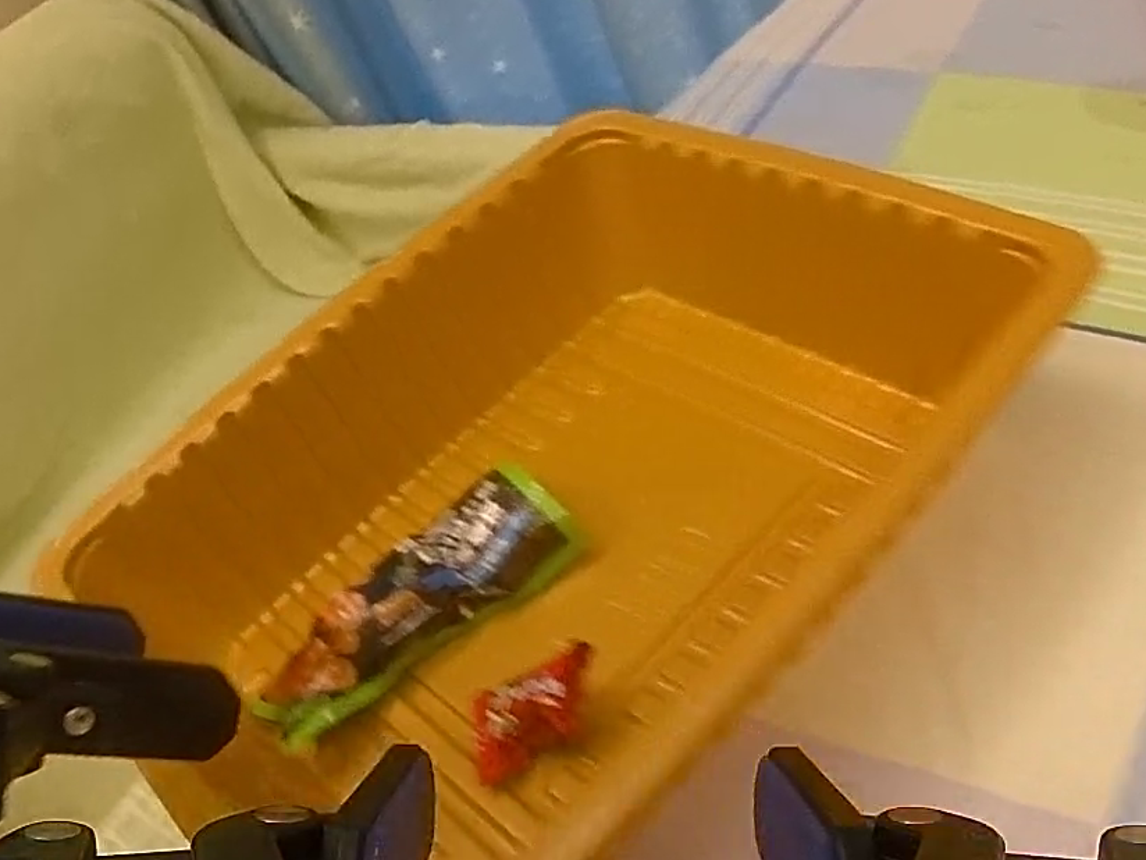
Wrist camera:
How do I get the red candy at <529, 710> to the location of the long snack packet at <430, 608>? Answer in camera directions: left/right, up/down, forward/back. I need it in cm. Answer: Left by 3.1 centimetres, up by 2.4 centimetres and forward by 3.5 centimetres
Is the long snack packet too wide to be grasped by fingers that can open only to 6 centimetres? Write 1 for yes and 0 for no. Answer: 0
